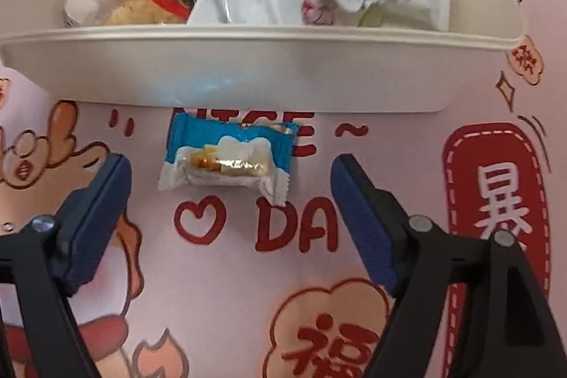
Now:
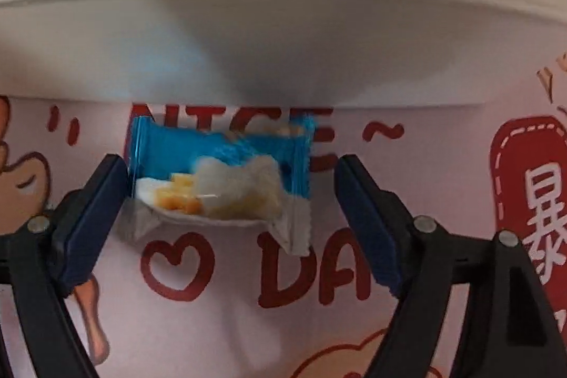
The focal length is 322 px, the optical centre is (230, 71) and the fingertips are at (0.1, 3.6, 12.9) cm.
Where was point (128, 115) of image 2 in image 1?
[170, 116]
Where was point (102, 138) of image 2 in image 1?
[151, 131]
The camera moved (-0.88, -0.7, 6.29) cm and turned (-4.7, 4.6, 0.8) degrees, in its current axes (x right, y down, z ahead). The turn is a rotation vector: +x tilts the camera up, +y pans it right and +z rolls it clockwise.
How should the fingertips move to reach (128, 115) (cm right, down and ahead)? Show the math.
Match in image 1: (170, 116)
Lens distortion: small
Corrected for the turn = (170, 116) rotated by (4.7, -4.6, -0.8) degrees = (144, 91)
Parallax in y = 91 - 115 = -24 px
Pixels from centre = 91 - 71 = 20 px
Depth = (focal length * move down - pixels from centre * move ahead) / parallax = (322 * (-0.7) - 20 * 6.29) / (-24) = (-225.4 - 125.8) / (-24) = -351.2 / (-24) = 14.6 cm
Right of the camera ~ -4.8 cm
Down from the camera ~ 2.1 cm
From the fingertips = (right, down, depth) - fingertips = (-4.8, 2.1, 14.6) - (0.1, 3.6, 12.9) = (-4.9, -1.5, 1.7) cm
If I closed now, would that point be between the fingertips? no
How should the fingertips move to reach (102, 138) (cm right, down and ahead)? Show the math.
Match in image 1: (151, 131)
Lens distortion: small
Corrected for the turn = (151, 131) rotated by (4.7, -4.6, -0.8) degrees = (125, 106)
Parallax in y = 106 - 138 = -32 px
Pixels from centre = 106 - 71 = 35 px
Depth = (focal length * move down - pixels from centre * move ahead) / parallax = (322 * (-0.7) - 35 * 6.29) / (-32) = (-225.4 - 220.15) / (-32) = -445.55 / (-32) = 13.9 cm
Right of the camera ~ -5.9 cm
Down from the camera ~ 3.1 cm
From the fingertips = (right, down, depth) - fingertips = (-5.9, 3.1, 13.9) - (0.1, 3.6, 12.9) = (-6.0, -0.5, 1.0) cm
If I closed now, would that point be between the fingertips? no
